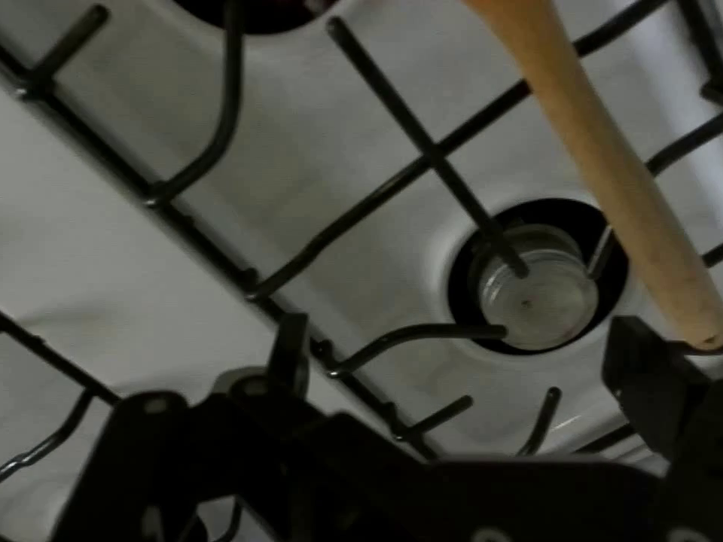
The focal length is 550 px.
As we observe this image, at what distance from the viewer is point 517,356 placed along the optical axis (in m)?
0.338

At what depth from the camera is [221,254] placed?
0.270 meters

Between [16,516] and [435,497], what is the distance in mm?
417

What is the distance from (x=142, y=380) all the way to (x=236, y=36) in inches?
7.54

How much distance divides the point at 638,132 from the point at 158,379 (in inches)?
10.94

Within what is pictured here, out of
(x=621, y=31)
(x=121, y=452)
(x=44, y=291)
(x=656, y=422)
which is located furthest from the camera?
(x=44, y=291)

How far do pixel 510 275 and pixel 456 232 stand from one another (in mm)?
37

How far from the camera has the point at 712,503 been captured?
76 mm

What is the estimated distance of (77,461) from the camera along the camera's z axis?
35.6 cm

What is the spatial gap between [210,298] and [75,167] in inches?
3.35

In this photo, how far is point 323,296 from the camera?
0.306 meters

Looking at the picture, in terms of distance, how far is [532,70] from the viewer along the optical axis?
0.195m

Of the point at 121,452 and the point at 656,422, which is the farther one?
the point at 656,422

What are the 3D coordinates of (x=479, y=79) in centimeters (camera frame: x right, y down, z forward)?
(5.4, -8.8, 25.5)

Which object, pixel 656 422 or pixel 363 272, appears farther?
pixel 363 272

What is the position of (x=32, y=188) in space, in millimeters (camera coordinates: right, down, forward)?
(-145, -36, 241)

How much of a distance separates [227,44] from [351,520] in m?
0.168

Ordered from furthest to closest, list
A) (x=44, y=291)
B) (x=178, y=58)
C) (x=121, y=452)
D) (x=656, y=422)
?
(x=44, y=291), (x=178, y=58), (x=656, y=422), (x=121, y=452)

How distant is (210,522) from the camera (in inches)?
15.53

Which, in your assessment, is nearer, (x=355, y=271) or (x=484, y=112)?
(x=484, y=112)

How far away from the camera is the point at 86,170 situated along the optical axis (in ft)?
0.784

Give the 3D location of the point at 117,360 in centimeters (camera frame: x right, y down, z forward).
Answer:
(-13.0, 4.8, 29.0)

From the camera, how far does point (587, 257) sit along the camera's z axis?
0.302 m
